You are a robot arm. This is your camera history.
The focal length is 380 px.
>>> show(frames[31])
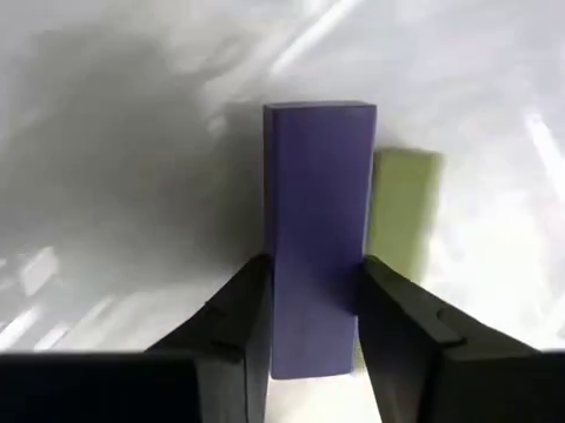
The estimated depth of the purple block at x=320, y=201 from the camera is 9.2 cm.
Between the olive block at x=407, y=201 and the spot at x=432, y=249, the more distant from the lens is the spot at x=432, y=249.
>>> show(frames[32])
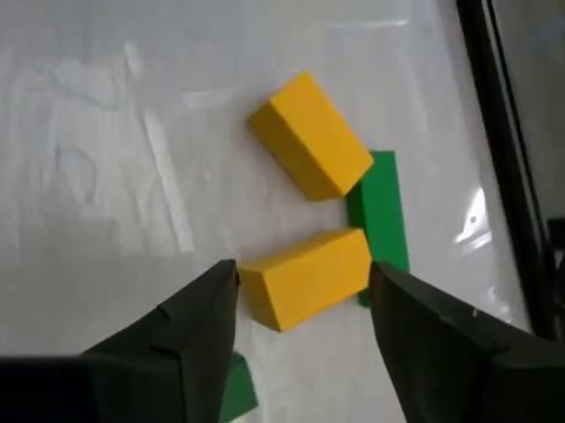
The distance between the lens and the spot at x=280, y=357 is 20.0 cm.
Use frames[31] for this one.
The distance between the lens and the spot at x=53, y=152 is 8.6 cm.
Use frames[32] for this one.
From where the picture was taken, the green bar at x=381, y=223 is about 21.8 cm away.
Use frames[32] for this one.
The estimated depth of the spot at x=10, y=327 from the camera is 14.6 cm.
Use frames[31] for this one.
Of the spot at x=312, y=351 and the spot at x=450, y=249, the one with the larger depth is the spot at x=450, y=249.
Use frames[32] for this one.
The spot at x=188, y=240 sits 18.2 cm from the camera.
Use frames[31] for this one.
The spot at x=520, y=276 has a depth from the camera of 18.0 cm.
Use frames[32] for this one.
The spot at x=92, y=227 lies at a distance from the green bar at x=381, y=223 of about 14.9 cm.
